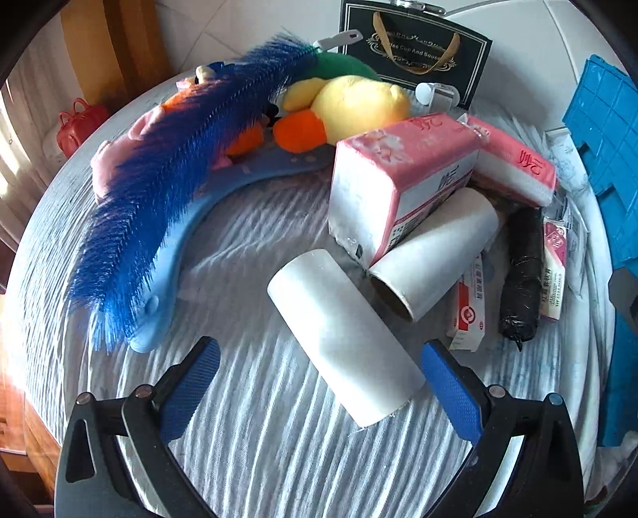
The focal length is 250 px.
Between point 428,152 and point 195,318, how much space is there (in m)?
0.188

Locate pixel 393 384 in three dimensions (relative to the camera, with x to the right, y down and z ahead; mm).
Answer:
(38, 57, 109)

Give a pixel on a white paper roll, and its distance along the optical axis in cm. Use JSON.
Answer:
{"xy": [343, 339], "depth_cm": 12.1}

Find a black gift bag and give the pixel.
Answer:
(415, 52)

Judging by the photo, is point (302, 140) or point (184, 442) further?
point (302, 140)

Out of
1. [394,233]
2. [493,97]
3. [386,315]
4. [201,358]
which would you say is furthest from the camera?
[493,97]

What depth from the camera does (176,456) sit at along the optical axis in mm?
113

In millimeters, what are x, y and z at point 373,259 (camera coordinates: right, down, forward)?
(36, -7, 159)

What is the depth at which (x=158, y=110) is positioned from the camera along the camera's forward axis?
5.90 inches

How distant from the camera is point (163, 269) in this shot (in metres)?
0.165

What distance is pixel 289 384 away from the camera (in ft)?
0.471

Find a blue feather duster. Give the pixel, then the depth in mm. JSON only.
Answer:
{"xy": [160, 191], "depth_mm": 131}

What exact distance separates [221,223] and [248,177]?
0.051m

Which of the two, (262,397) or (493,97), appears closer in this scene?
(262,397)

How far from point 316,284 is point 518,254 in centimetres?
18.5

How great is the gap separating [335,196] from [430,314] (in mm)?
109

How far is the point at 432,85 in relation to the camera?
0.286m

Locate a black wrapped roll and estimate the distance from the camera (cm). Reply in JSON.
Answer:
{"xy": [522, 275], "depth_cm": 15.2}

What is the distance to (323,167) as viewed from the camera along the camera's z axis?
228 millimetres

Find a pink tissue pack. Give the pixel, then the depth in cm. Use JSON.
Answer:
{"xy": [403, 179], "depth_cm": 10.8}

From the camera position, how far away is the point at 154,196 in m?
0.129

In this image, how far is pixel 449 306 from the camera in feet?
0.533
